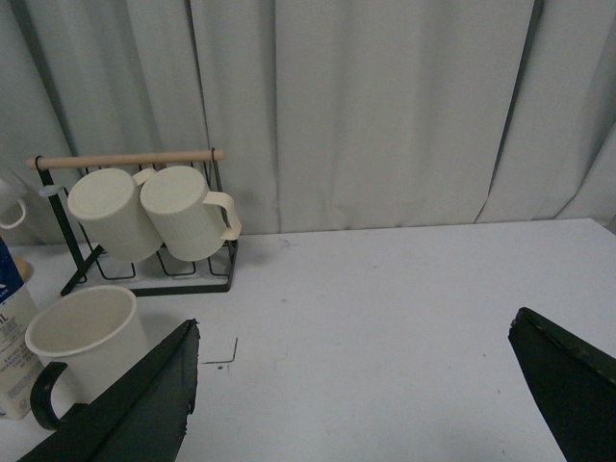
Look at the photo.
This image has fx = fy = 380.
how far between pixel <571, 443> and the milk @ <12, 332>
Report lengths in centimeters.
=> 41 centimeters
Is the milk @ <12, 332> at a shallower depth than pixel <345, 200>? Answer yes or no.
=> yes
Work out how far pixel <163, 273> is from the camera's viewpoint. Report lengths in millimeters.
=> 544 millimeters
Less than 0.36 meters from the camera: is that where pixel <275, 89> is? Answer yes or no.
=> no
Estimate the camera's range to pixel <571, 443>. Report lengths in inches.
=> 3 inches
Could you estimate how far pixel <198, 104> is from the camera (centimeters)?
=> 50 centimeters
